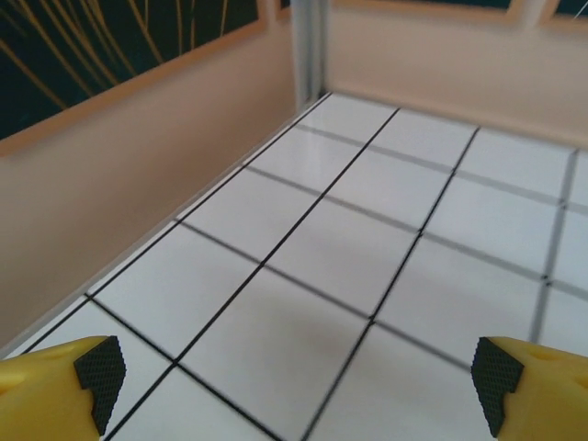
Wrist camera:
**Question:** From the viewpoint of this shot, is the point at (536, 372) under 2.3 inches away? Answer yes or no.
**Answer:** no

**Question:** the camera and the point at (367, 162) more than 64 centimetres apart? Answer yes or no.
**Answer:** no

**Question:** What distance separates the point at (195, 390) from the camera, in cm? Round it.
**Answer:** 23 centimetres

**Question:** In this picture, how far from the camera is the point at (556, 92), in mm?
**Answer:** 395 millimetres

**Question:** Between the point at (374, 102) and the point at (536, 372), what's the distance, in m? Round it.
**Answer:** 0.47 metres

